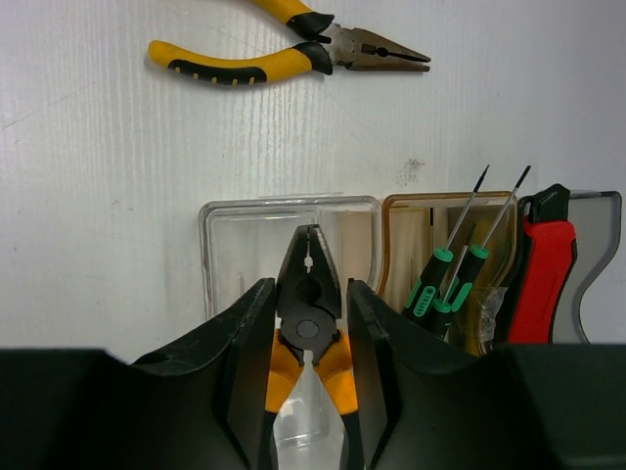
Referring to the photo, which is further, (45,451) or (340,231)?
(340,231)

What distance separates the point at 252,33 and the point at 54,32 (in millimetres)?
97

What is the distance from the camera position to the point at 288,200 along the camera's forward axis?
227mm

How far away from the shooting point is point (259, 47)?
214 millimetres

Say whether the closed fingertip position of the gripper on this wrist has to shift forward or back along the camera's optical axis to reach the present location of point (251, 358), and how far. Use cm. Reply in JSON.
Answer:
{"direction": "back", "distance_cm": 4.8}

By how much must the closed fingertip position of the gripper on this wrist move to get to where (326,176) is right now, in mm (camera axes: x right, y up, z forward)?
(10, 55, 84)

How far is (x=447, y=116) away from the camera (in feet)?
0.848

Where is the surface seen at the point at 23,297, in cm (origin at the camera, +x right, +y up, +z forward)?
(-14.0, -3.1, 18.6)

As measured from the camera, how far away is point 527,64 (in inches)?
10.95

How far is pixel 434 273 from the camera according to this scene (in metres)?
0.204

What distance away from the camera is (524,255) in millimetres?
211

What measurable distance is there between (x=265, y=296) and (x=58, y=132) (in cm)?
14.3

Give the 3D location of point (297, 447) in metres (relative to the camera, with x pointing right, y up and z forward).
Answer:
(-0.007, -0.135, 0.241)

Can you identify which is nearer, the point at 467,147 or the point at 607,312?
the point at 467,147

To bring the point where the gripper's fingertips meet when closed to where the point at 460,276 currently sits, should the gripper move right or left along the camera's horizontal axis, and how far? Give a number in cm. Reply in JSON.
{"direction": "right", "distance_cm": 8.4}

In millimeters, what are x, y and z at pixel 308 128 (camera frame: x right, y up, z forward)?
(-1, 62, 227)

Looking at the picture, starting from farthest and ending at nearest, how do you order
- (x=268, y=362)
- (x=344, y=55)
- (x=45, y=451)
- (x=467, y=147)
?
(x=467, y=147), (x=344, y=55), (x=268, y=362), (x=45, y=451)

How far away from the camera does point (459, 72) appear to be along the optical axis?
10.20 inches

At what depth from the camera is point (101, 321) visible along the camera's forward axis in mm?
198

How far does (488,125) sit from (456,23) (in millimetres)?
72

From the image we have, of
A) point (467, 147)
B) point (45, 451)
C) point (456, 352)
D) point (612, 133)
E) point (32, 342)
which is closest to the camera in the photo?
point (45, 451)

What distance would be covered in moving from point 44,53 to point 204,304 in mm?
146

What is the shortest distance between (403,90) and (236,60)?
109 mm

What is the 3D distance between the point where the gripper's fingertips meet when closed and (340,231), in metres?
0.092

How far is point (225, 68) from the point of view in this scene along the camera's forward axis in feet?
0.643

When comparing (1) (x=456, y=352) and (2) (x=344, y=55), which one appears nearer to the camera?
(1) (x=456, y=352)

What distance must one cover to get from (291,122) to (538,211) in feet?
0.470
